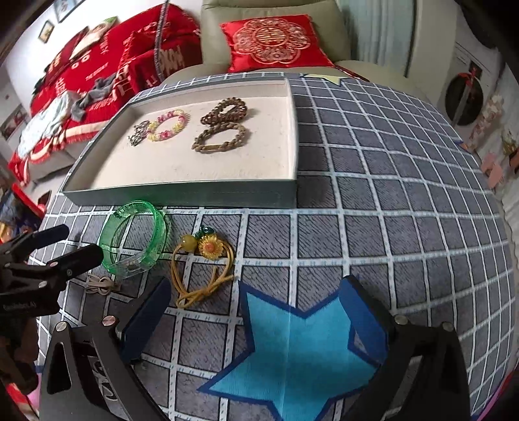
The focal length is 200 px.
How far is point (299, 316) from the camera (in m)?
0.119
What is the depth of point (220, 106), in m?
0.224
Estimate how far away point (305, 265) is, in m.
0.137
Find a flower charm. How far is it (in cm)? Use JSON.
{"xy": [210, 244], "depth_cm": 14.5}
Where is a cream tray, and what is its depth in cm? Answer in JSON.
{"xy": [164, 173], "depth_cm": 19.5}
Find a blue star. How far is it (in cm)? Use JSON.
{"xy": [301, 361], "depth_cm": 10.3}
